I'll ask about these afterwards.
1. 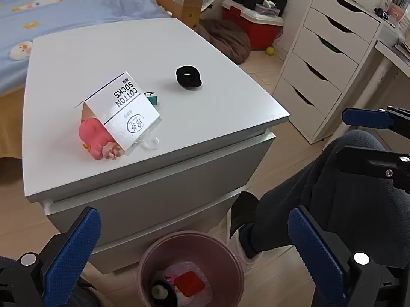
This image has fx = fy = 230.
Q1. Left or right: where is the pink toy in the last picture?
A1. left

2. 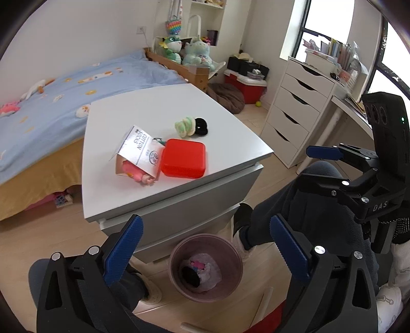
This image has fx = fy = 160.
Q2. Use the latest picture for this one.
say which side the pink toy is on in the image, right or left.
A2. left

